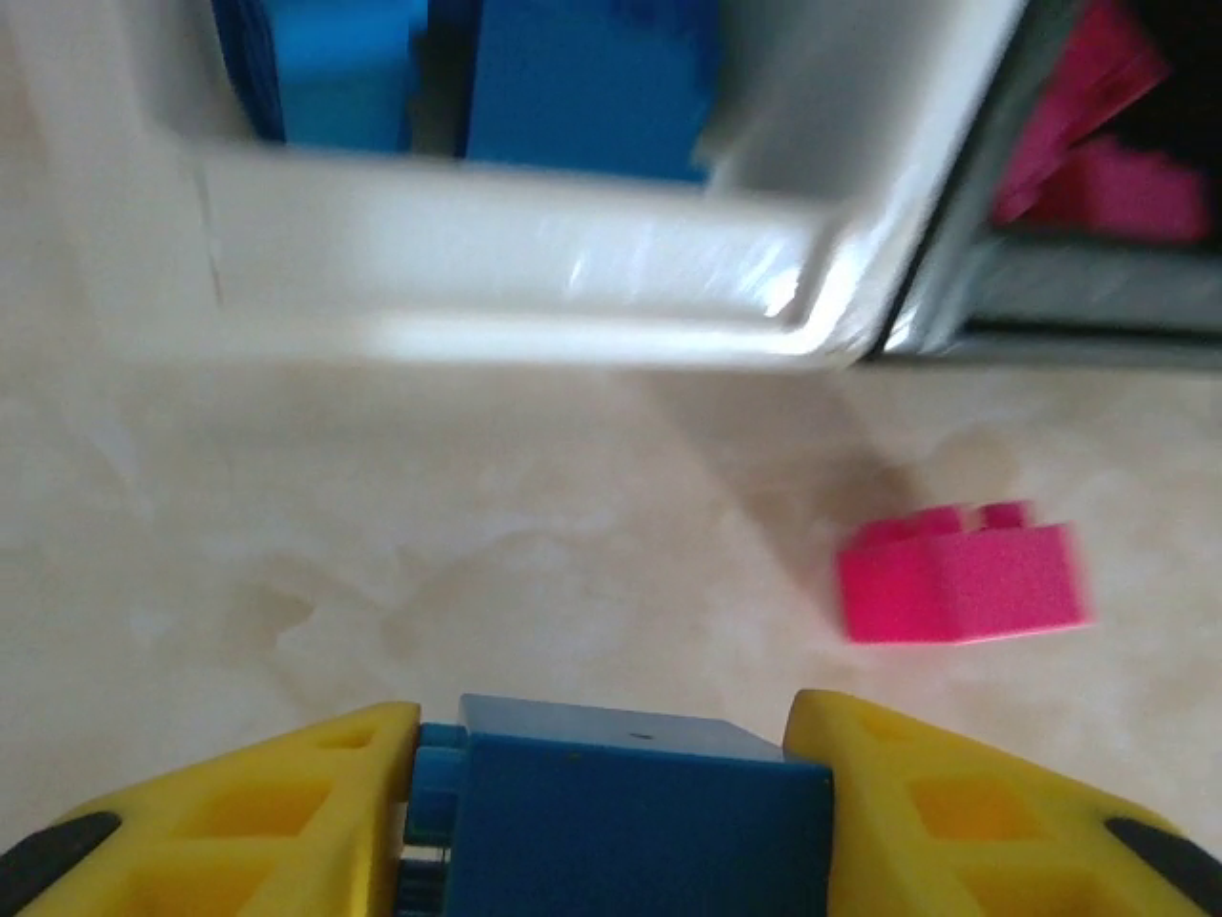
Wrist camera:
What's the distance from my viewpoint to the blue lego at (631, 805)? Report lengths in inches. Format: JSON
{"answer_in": 2.9}
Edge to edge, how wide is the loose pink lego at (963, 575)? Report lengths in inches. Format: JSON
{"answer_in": 0.9}
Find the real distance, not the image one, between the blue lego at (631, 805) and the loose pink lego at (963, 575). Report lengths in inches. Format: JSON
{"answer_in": 3.3}
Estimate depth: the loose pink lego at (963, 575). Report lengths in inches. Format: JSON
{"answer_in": 5.1}
